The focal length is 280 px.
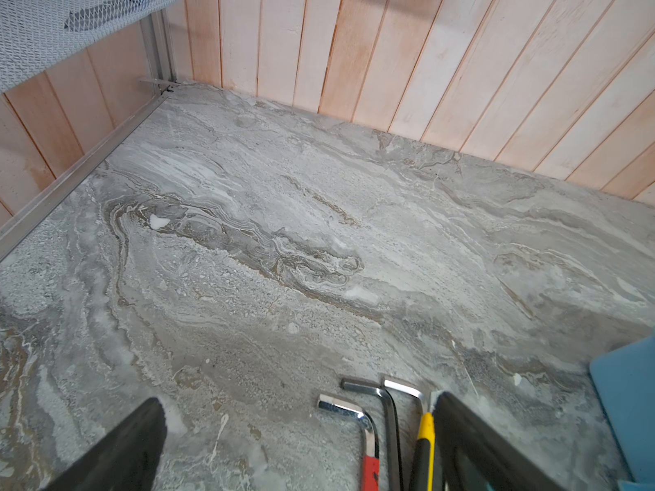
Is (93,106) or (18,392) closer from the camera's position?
(18,392)

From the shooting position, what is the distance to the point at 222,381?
210 mm

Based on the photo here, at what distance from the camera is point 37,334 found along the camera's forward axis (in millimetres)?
194

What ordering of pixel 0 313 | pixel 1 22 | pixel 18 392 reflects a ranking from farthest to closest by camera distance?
pixel 0 313, pixel 18 392, pixel 1 22

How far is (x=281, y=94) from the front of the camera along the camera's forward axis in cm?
51.7

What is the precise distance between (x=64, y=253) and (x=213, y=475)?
0.753 feet

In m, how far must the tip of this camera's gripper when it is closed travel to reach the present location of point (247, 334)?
0.158

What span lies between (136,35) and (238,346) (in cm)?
50.3

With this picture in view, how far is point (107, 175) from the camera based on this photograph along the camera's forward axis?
302mm

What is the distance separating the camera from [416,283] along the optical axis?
0.320m

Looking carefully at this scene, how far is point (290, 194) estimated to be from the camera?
0.358m

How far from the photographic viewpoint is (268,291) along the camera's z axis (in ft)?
0.875

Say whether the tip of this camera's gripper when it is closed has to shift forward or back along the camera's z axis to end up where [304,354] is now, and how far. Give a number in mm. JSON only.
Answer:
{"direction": "forward", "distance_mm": 148}

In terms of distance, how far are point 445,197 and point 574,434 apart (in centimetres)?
28.3

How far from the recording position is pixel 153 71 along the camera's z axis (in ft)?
1.553

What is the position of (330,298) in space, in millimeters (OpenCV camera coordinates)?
(2, 50, 280)

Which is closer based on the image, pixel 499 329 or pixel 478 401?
pixel 478 401

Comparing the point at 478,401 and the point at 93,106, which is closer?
the point at 478,401

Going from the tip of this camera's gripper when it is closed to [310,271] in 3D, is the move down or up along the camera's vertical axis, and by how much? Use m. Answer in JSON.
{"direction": "up", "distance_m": 0.027}

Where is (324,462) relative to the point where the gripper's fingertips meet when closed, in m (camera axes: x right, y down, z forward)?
(0.008, 0.095, 0.106)

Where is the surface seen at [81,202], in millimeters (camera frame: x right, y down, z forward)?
(-267, -44, 272)

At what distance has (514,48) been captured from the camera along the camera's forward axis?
45.2 cm

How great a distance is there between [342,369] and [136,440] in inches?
7.45

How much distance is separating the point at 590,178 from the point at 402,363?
1.876 ft

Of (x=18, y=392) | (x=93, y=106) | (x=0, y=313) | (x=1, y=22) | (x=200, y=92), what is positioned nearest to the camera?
(x=1, y=22)

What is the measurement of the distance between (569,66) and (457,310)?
41.7cm

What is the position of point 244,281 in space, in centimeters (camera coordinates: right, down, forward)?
(-8.4, 3.4, 26.6)
